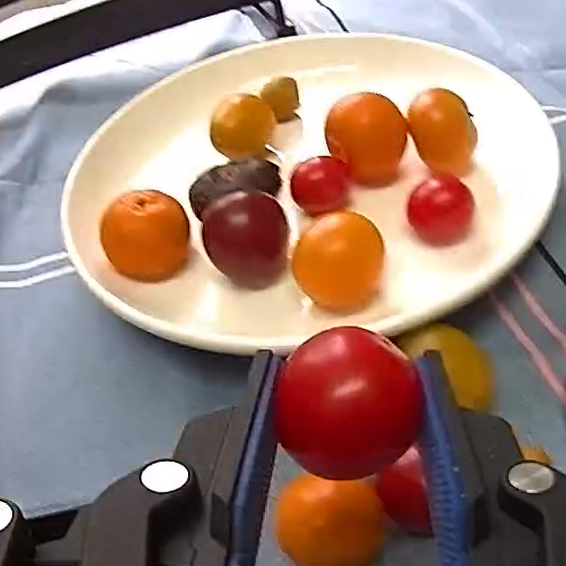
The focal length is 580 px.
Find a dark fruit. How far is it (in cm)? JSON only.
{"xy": [246, 233], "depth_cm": 23.6}
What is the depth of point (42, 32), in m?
0.41
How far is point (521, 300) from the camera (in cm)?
24.2
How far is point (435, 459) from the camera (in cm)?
9.0
